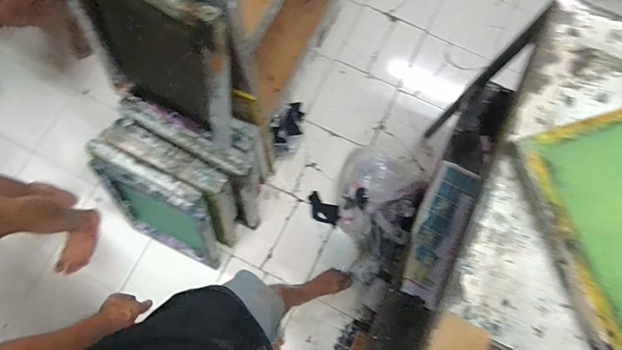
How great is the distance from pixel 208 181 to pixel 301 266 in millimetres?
540

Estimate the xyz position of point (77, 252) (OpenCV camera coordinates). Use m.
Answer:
(-0.843, 0.280, 1.299)

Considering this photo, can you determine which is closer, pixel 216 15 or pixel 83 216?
pixel 216 15

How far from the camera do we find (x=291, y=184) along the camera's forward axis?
4.651ft

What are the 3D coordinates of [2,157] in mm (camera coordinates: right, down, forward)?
(-1157, -64, 1349)

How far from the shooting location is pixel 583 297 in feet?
1.721

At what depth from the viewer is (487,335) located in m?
0.545

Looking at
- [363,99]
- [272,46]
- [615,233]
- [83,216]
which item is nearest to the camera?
[615,233]

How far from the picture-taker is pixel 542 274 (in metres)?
0.561

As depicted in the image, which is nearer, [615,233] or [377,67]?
[615,233]

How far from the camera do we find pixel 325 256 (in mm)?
1333

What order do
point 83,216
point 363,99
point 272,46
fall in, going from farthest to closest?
point 363,99 → point 83,216 → point 272,46

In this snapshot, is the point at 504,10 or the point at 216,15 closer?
the point at 216,15

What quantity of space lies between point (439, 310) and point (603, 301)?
0.221 meters

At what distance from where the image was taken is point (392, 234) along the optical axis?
1.103 metres

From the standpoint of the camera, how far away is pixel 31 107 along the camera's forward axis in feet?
4.668

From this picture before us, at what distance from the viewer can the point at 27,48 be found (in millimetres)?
1426

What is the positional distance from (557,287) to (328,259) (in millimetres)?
848

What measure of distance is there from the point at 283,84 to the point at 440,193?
1.756 feet

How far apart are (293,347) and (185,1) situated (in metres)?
1.118

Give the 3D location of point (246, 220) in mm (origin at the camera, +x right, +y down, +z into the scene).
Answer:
(-226, 158, 1264)

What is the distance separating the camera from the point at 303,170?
141.6cm

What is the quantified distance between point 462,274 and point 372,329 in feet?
1.322
